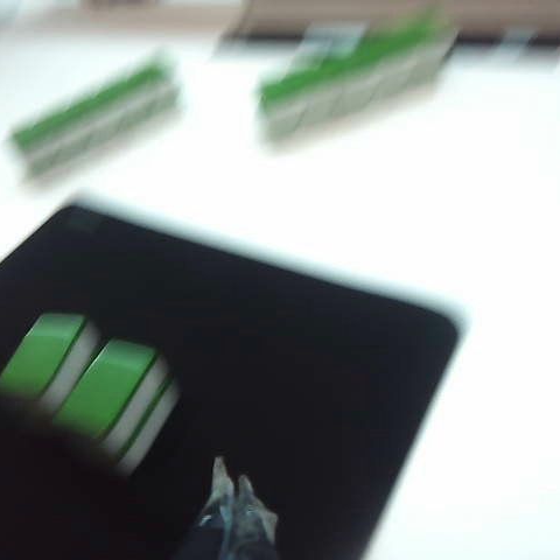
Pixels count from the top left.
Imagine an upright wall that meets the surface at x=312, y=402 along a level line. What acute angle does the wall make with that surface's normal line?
about 1°
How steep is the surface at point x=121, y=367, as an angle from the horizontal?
about 1°
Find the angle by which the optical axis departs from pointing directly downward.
about 42°
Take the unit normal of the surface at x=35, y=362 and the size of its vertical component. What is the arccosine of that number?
about 1°
